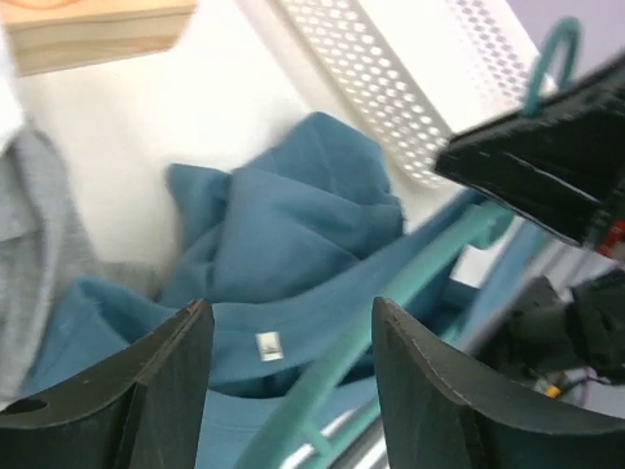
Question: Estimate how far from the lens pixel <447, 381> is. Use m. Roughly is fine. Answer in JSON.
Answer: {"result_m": 0.09}

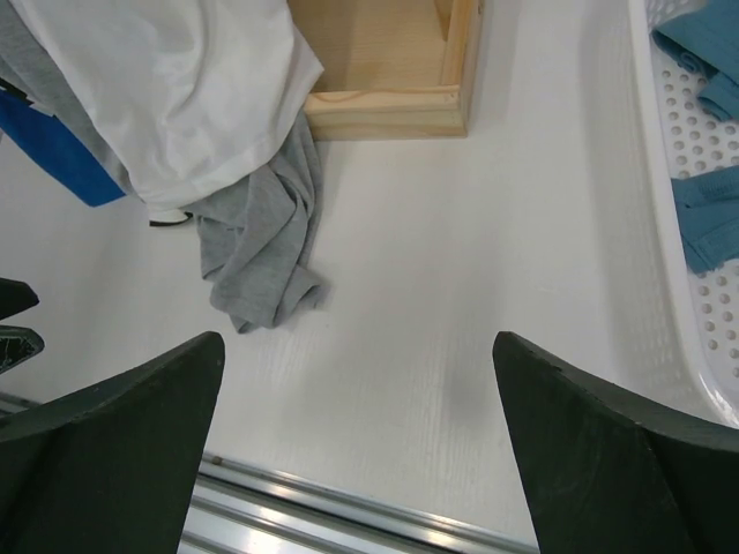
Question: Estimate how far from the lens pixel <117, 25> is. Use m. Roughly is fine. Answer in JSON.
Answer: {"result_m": 0.33}

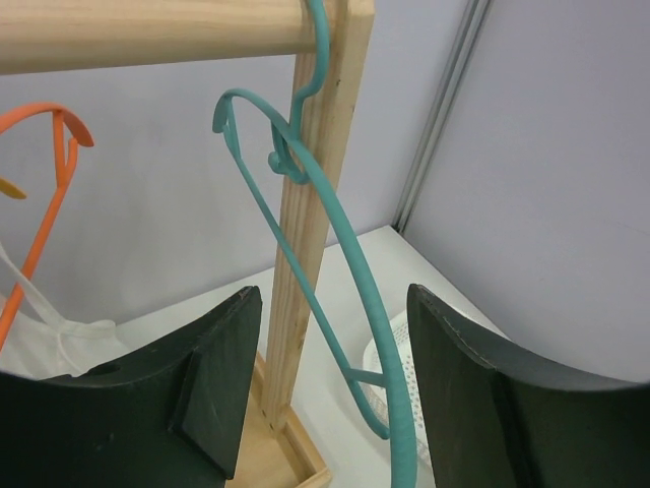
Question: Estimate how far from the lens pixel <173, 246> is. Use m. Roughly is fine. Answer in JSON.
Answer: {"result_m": 0.66}

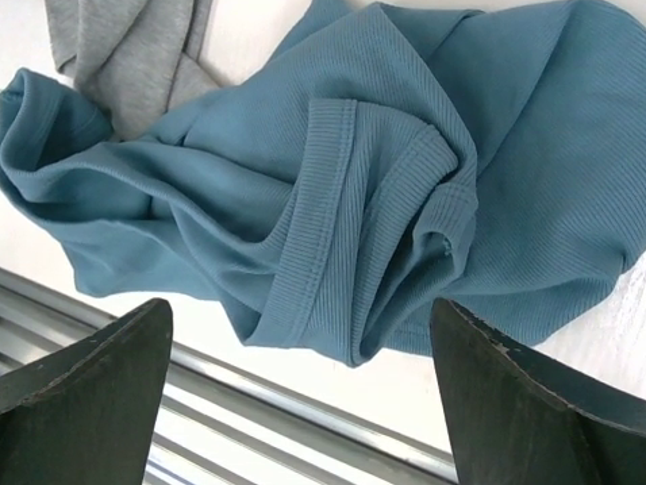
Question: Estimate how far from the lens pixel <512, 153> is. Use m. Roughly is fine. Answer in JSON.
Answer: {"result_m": 0.22}

